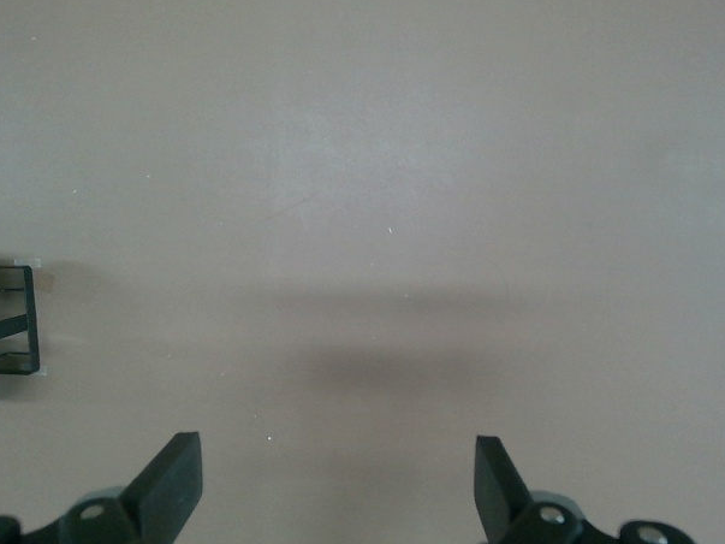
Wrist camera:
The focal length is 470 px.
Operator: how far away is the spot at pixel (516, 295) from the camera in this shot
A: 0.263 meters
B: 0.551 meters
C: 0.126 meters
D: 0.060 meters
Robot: B: 0.551 meters
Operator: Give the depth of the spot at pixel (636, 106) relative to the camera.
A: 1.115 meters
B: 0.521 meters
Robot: B: 0.521 meters
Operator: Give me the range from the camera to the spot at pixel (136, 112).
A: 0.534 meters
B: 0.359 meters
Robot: A: 0.534 meters
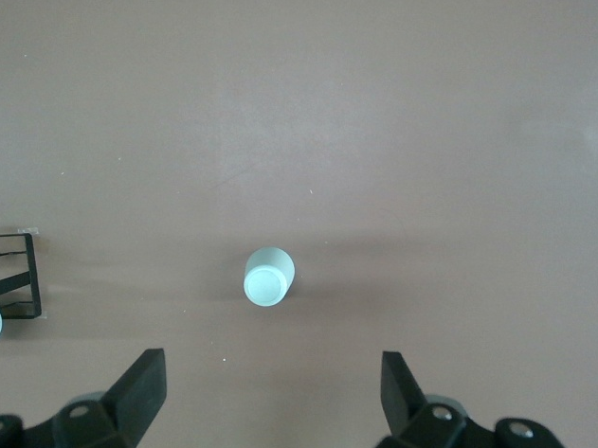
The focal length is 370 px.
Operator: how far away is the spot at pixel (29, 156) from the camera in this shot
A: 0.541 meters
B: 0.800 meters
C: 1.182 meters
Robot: A: 0.541 meters
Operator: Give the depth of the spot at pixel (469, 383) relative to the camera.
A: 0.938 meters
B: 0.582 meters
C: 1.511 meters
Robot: B: 0.582 meters
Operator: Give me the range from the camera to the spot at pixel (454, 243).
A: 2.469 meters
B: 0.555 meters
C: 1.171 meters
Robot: B: 0.555 meters
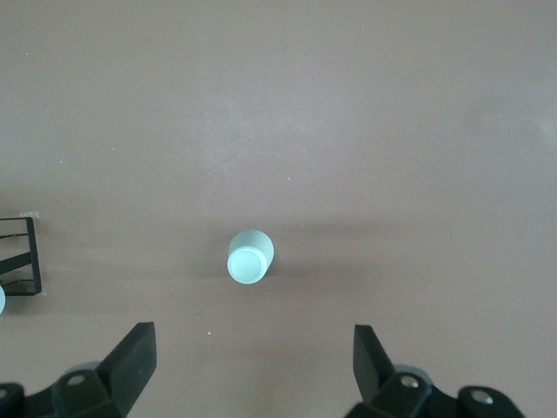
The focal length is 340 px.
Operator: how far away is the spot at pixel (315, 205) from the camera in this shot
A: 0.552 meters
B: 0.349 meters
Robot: A: 0.552 meters
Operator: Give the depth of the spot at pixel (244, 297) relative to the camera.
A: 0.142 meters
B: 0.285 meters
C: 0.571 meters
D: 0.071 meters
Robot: C: 0.571 meters
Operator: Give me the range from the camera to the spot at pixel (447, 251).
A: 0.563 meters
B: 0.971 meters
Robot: A: 0.563 meters
